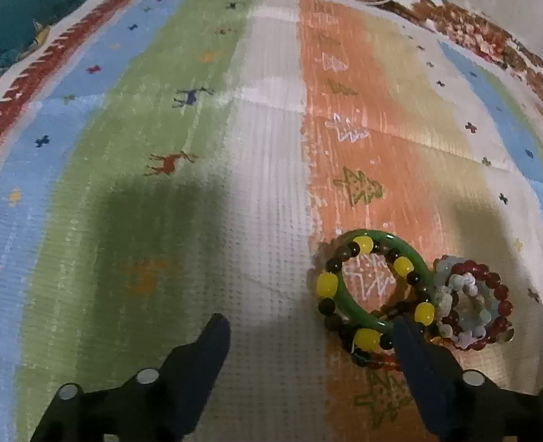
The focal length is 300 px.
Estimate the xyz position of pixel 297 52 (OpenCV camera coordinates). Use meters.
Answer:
(0.025, -0.207, 0.322)

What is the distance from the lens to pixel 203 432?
11.7cm

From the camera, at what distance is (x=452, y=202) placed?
238 millimetres

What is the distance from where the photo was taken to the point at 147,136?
0.697 ft

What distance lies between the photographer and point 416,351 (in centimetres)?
8.2

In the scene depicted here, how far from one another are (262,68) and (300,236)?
200mm

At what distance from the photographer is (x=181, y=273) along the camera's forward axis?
163mm

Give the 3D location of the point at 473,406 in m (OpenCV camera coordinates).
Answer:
(0.049, 0.046, 0.051)

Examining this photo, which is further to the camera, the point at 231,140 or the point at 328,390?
the point at 231,140

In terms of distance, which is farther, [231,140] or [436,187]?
[436,187]

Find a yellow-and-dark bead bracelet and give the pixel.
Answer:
(326,284)

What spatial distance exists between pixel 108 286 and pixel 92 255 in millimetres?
24

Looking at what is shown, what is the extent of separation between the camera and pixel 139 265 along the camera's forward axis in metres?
0.161

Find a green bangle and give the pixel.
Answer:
[355,308]

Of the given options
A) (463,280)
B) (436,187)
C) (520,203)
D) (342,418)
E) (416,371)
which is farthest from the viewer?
(520,203)

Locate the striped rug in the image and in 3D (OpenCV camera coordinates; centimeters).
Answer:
[218, 197], at (-3.5, -1.6, 19.4)

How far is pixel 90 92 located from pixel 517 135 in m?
0.603

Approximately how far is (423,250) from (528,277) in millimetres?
144

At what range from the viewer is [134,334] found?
0.139 meters

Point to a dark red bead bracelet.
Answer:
(497, 298)

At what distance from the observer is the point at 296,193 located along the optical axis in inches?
8.17
